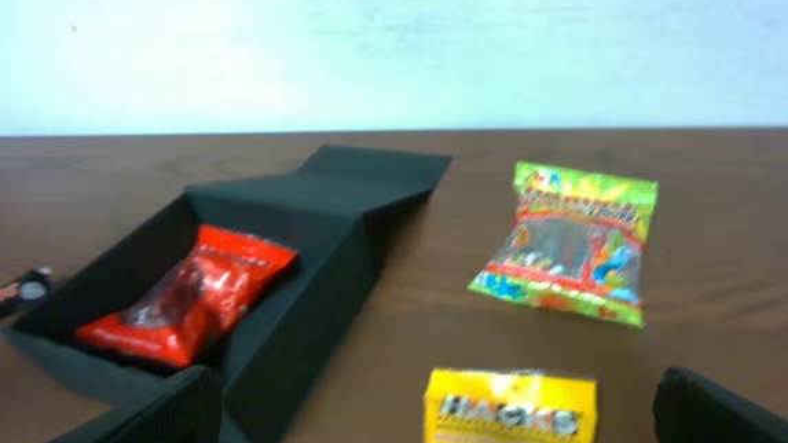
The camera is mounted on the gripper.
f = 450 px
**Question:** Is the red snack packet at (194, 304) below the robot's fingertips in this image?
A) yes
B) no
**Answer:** B

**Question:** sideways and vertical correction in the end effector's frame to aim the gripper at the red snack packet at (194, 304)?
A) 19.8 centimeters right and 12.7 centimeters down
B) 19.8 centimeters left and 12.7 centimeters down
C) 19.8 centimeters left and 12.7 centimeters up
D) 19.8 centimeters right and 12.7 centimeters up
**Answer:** B

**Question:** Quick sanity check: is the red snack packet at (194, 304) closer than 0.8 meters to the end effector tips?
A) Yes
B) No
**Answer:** A

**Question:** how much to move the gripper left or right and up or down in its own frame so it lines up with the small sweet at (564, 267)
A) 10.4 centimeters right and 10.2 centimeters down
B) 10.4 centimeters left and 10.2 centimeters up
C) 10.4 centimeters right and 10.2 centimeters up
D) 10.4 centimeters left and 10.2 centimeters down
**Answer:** A

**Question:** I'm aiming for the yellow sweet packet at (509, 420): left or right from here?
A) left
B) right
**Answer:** B

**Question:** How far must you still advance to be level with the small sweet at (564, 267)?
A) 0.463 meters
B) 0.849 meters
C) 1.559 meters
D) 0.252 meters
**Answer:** D

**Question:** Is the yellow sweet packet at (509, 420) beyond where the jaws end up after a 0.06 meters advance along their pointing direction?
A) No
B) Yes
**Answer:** B

